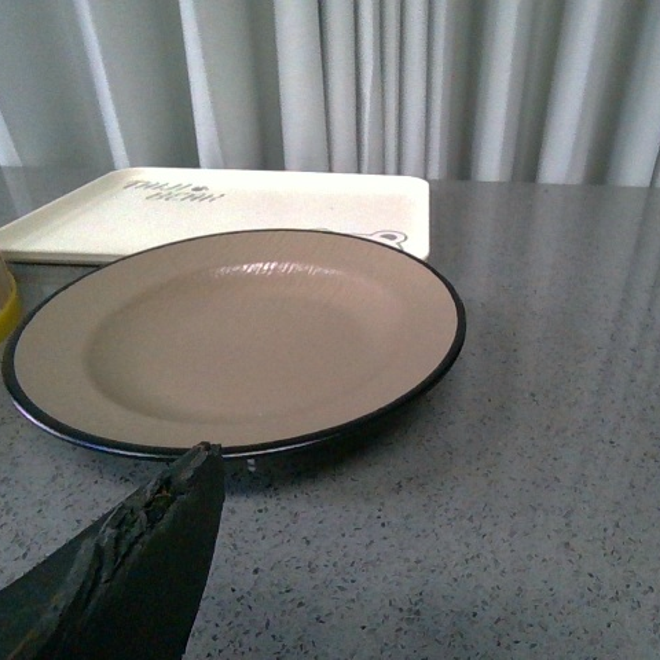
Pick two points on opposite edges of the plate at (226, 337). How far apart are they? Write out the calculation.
True size: about 21.1 cm
Opposite edges: (5, 378), (463, 312)
Apparent size = sqrt((463 - 5)^2 + (378 - 312)^2) = 463 px
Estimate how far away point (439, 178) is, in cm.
71.5
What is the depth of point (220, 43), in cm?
63.5
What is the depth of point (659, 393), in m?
0.311
